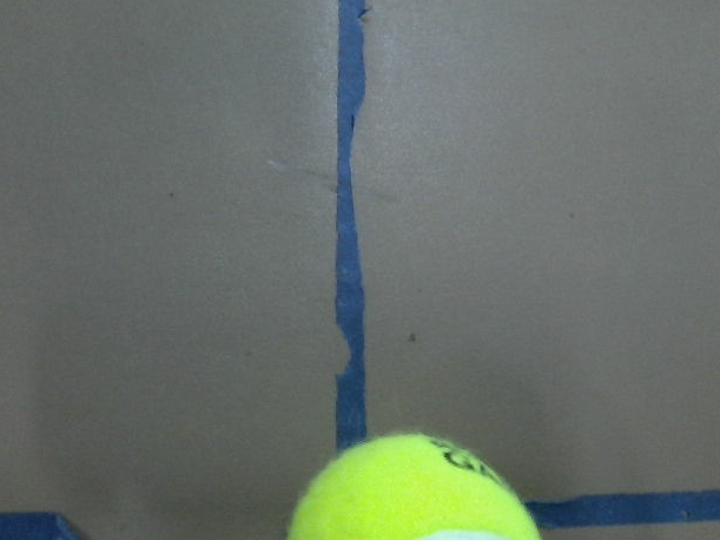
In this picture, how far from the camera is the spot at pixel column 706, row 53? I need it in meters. 0.219 meters.
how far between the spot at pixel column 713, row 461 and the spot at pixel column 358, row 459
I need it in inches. 5.3 inches.
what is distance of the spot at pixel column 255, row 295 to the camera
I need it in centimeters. 18.7 centimeters.
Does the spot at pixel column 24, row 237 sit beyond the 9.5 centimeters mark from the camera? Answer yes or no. Yes.
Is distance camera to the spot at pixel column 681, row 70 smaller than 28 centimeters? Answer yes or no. Yes.
